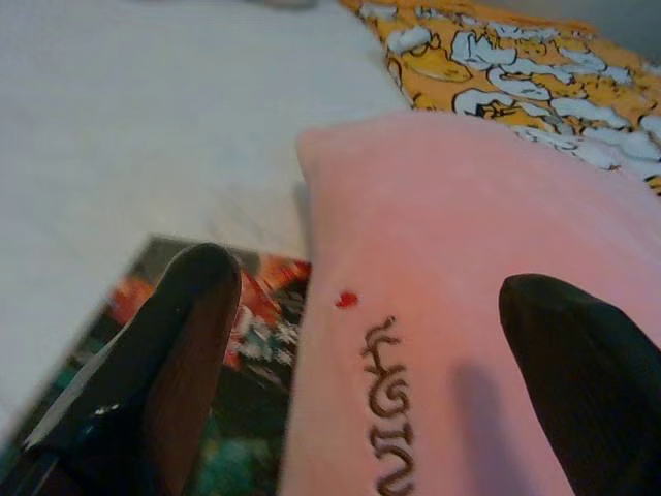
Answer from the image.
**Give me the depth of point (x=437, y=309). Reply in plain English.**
Point (x=437, y=309) has a depth from the camera of 16.1 centimetres.

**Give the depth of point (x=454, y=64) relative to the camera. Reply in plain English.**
Seen from the camera, point (x=454, y=64) lies at a depth of 73.8 centimetres.

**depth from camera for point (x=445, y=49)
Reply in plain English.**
Point (x=445, y=49) appears at a camera distance of 78.4 centimetres.

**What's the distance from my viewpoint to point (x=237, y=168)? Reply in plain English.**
The camera sees point (x=237, y=168) at a depth of 41.7 centimetres.

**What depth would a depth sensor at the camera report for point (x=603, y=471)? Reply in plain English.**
By my estimate, point (x=603, y=471) is 6.7 centimetres from the camera.

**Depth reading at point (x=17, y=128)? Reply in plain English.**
The depth of point (x=17, y=128) is 40.9 centimetres.

